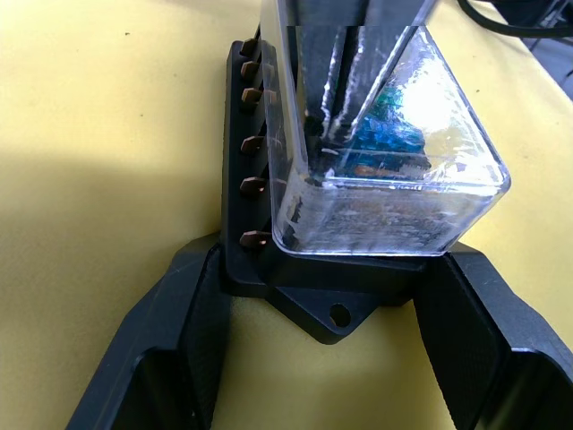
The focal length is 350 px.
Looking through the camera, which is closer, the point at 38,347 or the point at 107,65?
the point at 38,347

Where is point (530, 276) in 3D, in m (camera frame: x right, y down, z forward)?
(0.078, 0.020, 0.110)

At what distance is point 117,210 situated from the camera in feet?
0.303

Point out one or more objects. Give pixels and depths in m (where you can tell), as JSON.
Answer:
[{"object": "clear cover", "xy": [384, 178]}, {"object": "fuse box", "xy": [246, 225], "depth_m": 0.082}]

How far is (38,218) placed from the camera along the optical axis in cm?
8.6

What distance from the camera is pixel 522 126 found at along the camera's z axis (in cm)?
16.9

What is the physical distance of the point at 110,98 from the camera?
0.115 meters

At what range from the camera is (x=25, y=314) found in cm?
7.4

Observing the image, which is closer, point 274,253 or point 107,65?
point 274,253

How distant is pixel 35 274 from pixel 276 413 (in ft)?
0.204

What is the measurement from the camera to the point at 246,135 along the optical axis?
0.097 metres

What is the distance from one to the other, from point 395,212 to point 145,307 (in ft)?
0.158

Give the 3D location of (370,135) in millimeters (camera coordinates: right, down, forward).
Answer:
(15, -14, 64)

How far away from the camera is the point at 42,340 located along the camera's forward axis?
0.072m

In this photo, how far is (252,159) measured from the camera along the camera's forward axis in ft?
0.304

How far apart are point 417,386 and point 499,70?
0.196 metres

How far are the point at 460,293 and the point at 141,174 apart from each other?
86 millimetres

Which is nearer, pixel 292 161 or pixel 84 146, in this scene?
pixel 292 161
